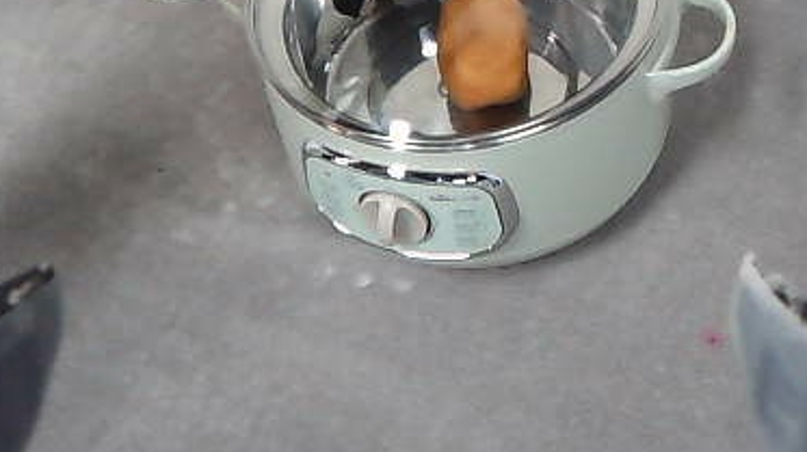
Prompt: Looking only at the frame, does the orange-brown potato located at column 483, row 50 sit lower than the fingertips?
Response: no

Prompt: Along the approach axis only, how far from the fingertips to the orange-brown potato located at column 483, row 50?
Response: about 42 cm

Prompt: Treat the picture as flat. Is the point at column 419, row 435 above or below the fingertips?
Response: below

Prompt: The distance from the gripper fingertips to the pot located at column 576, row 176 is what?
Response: about 39 cm

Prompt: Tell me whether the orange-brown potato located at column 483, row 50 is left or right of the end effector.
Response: right

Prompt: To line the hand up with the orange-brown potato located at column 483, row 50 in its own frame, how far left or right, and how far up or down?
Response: right: 4 cm; down: 10 cm

